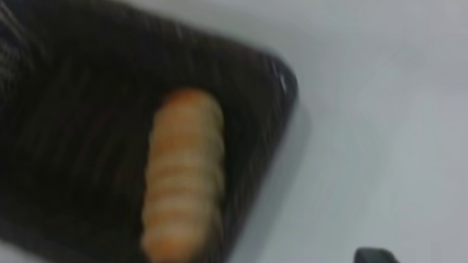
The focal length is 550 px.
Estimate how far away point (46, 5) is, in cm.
45.0
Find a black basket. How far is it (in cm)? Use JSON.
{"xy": [39, 83], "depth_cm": 52.5}
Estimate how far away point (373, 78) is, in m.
0.47
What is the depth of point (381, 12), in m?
0.49
